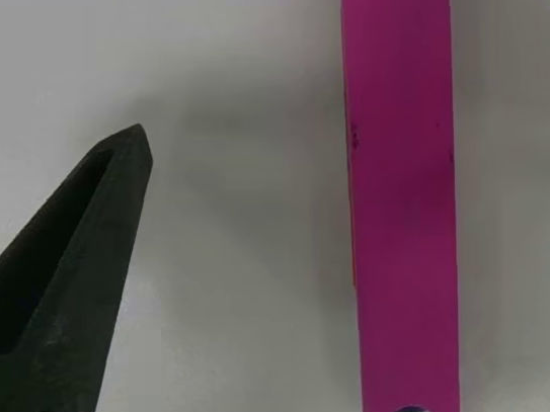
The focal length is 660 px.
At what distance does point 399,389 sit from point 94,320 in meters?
0.07

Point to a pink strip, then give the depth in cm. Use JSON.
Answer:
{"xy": [401, 146], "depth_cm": 11.1}

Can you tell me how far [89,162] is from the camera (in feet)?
0.36

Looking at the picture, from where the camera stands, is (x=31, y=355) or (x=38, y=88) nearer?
(x=31, y=355)

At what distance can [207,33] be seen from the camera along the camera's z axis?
0.14 m

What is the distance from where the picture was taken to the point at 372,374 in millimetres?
133

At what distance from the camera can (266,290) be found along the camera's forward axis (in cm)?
14.4

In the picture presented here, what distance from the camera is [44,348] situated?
0.08 m

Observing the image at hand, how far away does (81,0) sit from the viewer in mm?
137

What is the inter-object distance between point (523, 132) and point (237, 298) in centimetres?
7.0

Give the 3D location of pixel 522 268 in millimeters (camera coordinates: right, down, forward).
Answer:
(53, 14, 136)

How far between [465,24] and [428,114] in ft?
0.10

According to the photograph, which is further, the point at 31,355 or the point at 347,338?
the point at 347,338

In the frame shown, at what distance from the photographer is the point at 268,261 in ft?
0.47

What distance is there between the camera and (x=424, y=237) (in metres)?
0.12

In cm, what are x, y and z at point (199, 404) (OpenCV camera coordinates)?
(-1.6, 4.4, 15.0)

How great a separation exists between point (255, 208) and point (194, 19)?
0.04m

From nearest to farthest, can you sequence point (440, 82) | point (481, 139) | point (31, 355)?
point (31, 355)
point (440, 82)
point (481, 139)
